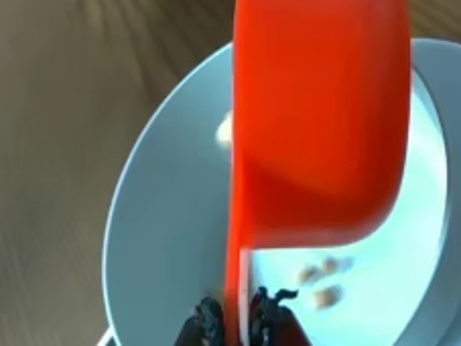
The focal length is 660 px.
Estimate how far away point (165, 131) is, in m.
0.23
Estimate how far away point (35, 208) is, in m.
0.41
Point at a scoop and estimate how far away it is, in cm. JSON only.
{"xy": [319, 33], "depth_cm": 10.6}
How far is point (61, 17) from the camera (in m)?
0.50
